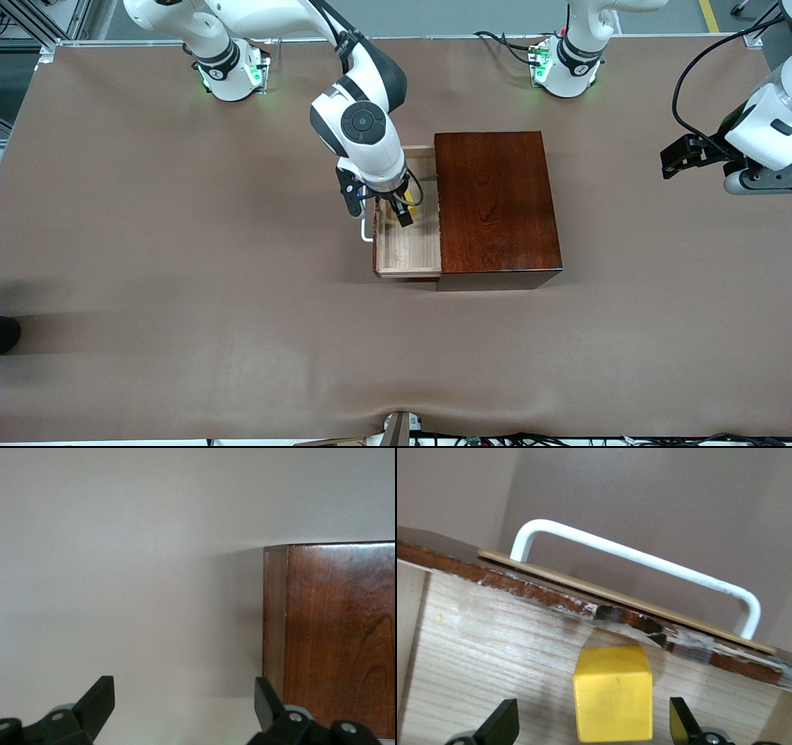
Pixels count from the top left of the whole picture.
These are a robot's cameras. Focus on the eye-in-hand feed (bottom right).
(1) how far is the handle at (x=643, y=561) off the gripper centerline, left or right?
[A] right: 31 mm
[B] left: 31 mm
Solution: A
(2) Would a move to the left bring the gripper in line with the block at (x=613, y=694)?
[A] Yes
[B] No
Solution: B
